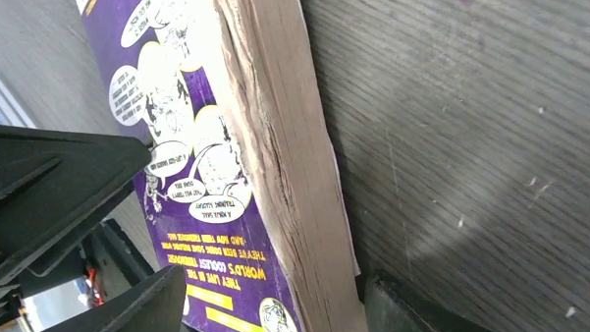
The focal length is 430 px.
Depth of the purple paperback book from the viewer in millimetres? A rough figure will do. Return JSON.
=> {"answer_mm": 164}
Operator question: is the purple paperback book on the right of the gripper? Return JSON.
=> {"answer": false}
